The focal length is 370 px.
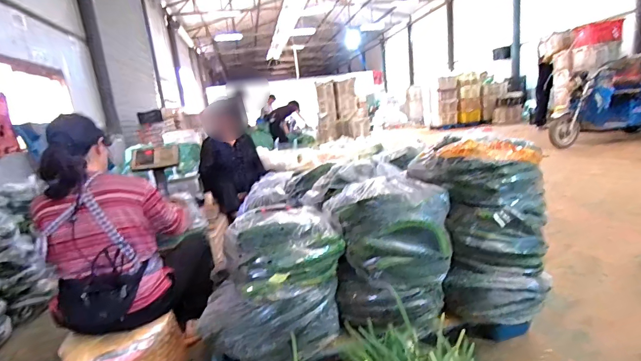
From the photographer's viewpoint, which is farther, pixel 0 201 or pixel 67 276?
pixel 0 201

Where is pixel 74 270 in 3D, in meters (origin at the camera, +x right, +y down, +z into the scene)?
(-0.749, 0.277, 1.131)

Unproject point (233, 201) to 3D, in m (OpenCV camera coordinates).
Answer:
(-0.634, 0.157, 2.718)

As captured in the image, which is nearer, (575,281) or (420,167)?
(420,167)

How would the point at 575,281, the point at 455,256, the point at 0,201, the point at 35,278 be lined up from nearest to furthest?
1. the point at 455,256
2. the point at 575,281
3. the point at 35,278
4. the point at 0,201

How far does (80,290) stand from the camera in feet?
3.621

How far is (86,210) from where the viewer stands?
115.3 centimetres

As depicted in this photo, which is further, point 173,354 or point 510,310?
point 173,354

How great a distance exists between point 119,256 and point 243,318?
17.35 inches

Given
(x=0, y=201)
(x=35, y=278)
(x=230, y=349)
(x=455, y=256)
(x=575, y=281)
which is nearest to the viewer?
(x=230, y=349)

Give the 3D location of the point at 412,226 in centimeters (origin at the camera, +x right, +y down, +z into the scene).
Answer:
(27.5, 13.6, 107.4)

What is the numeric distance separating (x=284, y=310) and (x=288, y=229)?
233 millimetres

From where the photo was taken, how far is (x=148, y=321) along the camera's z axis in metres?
1.240

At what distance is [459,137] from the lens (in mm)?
1309

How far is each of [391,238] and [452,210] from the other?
0.848 ft

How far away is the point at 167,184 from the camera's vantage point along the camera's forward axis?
197.2 centimetres

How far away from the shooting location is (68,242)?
1.134 meters

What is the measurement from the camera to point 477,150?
1146 mm

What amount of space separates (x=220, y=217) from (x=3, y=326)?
118.5 cm

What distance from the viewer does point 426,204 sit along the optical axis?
1.097 m

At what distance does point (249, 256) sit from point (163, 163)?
995 millimetres

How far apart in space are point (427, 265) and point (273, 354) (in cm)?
51.6

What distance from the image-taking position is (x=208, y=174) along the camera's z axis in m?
2.799
